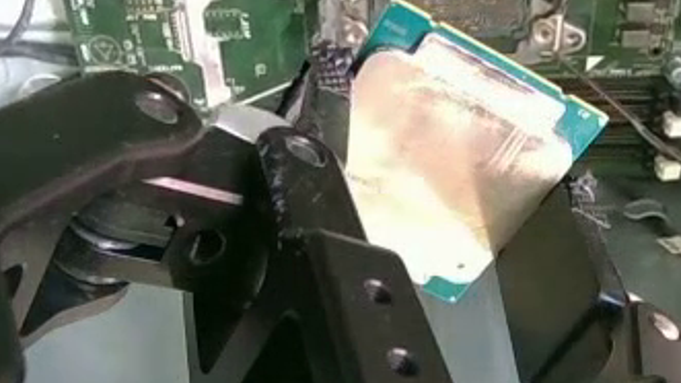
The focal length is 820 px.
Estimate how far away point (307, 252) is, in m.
0.091
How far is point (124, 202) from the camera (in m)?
0.102
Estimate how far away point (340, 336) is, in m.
0.078
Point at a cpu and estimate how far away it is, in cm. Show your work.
Location: (463, 157)
Edge pixels: (351, 106), (531, 210)
Apparent size = √((531 - 351)² + (210 - 106)²) = 208 px
Actual size ≈ 3.8 cm
Depth = focal length × actual size / apparent size = 820 × 3.8 / 208 = 15.0 cm
